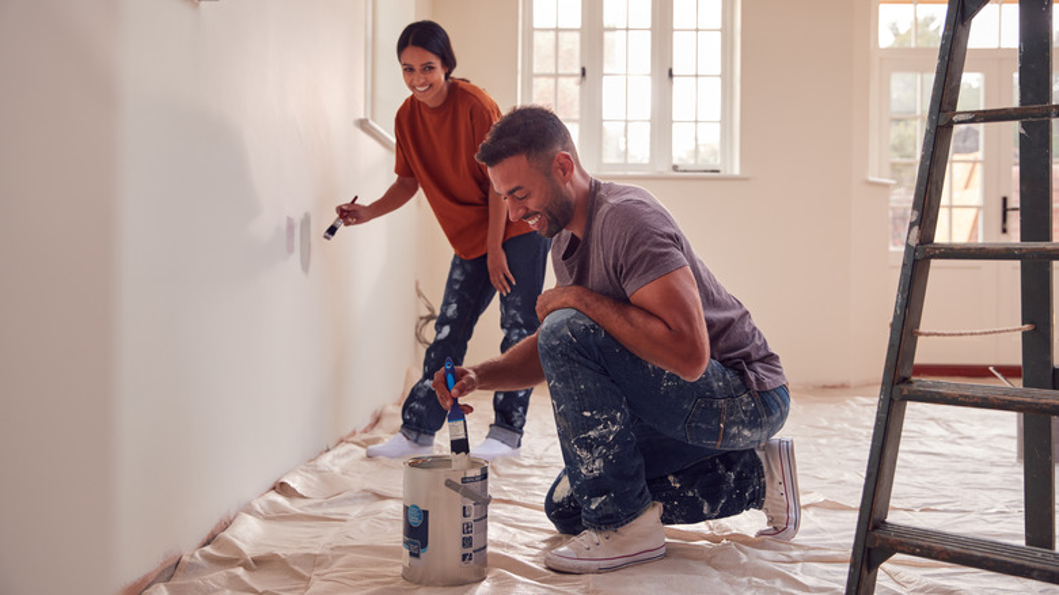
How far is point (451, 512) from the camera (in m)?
1.435
